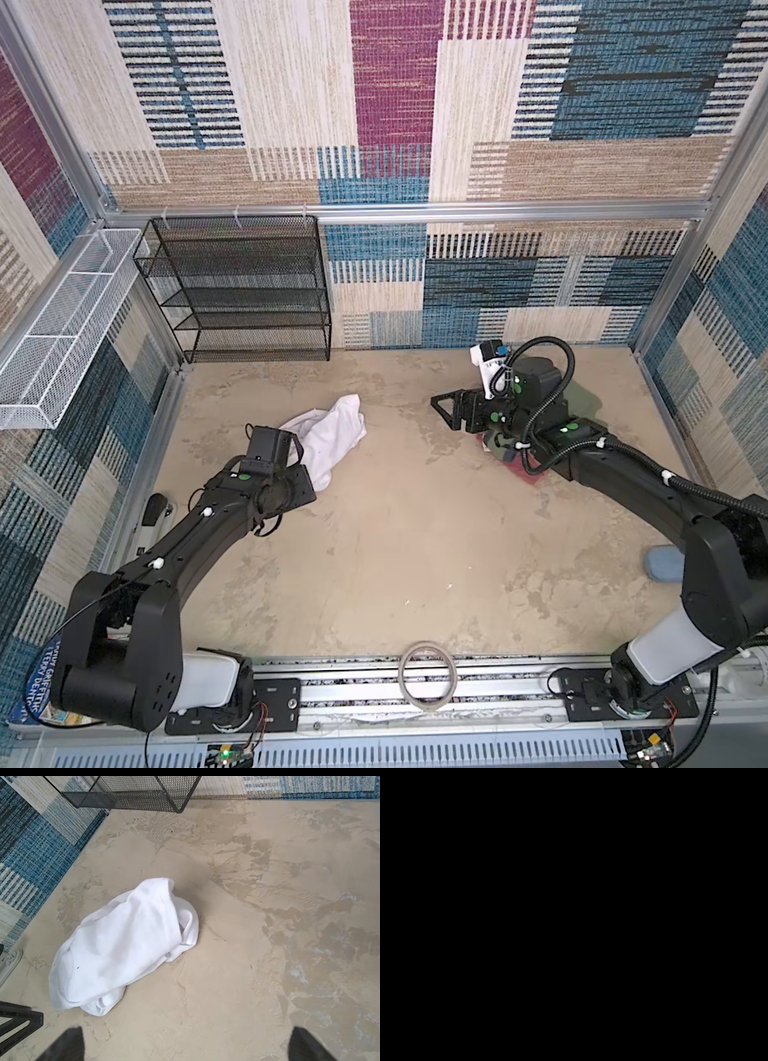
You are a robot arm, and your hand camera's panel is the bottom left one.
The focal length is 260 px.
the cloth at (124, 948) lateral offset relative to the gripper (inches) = 3.3 left
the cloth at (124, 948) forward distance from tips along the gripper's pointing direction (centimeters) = 24.4
